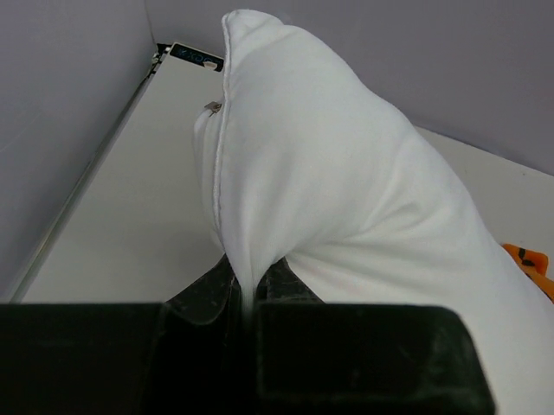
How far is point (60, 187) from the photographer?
1.815 feet

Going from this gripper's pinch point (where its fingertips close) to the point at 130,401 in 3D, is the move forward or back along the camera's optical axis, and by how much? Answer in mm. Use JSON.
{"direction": "back", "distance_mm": 117}

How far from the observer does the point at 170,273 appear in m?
0.523

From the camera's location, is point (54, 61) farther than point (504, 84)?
No

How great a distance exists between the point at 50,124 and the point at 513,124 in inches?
31.29

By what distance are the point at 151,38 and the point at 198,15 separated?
130 millimetres

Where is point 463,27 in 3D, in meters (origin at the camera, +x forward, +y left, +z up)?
(0.507, -0.280, 0.271)

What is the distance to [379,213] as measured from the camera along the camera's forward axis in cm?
19.9

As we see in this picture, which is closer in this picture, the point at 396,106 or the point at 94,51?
the point at 94,51

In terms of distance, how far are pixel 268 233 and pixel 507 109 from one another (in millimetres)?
664

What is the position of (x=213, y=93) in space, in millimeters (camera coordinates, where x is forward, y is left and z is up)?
(670, 128, 227)

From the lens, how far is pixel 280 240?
0.133m

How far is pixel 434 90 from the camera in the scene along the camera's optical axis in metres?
0.620

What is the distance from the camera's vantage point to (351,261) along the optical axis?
184mm

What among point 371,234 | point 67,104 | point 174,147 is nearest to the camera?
point 371,234

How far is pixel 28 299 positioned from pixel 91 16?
0.432 metres

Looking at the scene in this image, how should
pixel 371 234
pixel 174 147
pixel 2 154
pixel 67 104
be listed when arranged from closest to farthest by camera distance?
pixel 371 234 → pixel 2 154 → pixel 67 104 → pixel 174 147

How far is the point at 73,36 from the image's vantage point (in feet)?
1.557

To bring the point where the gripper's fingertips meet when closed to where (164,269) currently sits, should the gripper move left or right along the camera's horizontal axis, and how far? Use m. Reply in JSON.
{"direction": "left", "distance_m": 0.173}

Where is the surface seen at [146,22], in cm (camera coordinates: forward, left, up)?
(65.4, 25.9, 36.3)

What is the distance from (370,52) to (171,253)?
0.484 m

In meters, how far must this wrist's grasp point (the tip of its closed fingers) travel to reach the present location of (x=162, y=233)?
0.438

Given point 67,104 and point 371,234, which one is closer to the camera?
point 371,234

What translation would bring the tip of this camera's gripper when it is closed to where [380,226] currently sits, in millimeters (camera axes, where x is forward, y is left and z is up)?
(52, -67, 5)

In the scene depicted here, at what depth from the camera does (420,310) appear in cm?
3.4

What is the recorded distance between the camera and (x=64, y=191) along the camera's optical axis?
1.859ft

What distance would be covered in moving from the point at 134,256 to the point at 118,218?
72 mm
